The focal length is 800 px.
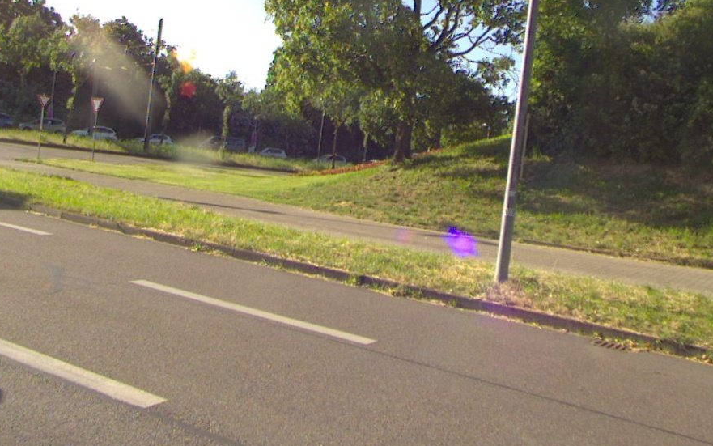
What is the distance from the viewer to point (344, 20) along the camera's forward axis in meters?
20.9

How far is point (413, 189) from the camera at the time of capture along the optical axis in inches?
902

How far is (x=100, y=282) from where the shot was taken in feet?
27.9

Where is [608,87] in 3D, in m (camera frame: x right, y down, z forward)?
(6.81, -3.58, 22.21)

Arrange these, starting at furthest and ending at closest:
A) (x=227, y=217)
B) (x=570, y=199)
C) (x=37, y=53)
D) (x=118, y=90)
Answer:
(x=118, y=90) → (x=37, y=53) → (x=570, y=199) → (x=227, y=217)

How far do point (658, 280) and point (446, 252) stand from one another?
11.5 ft

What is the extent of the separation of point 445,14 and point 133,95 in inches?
2329

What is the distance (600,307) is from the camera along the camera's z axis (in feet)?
33.5

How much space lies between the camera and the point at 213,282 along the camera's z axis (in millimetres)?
9603

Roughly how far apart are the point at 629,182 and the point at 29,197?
555 inches

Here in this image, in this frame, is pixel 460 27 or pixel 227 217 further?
pixel 460 27

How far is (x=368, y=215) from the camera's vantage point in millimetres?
20212

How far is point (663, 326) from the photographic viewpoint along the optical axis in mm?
9522

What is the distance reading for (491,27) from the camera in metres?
23.8

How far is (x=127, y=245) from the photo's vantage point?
11.6 metres

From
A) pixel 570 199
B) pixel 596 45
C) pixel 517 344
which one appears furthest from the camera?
pixel 596 45

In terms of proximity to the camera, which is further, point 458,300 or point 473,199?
point 473,199

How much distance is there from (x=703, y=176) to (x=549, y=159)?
4161 millimetres

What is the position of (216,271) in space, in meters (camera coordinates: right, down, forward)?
(-1.85, 0.61, 10.41)

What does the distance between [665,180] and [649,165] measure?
1.09 m

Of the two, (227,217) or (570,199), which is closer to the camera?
(227,217)

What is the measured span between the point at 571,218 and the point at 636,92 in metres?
5.27

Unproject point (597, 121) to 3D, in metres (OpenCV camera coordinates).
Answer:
(6.37, -2.61, 21.69)
